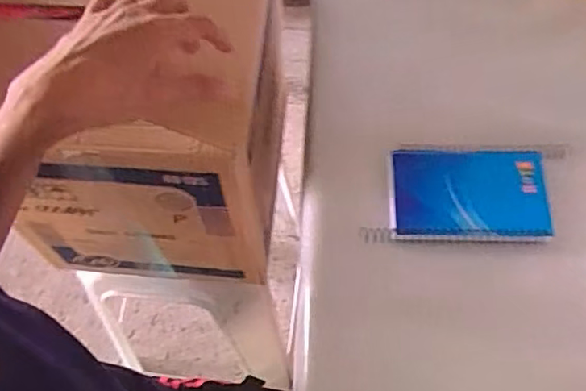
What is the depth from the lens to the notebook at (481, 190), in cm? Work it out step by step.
Opposite edges: (391, 194), (548, 196)
Physical span across the line of sight ~ 13.6 cm
Span in the image = sqrt((548 - 391)**2 + (196 - 194)**2) = 157 px
Focal length ~ 580 px
Distance = focal length * physical span / span in the image = 580 * 13.6 / 157 = 50.2 cm
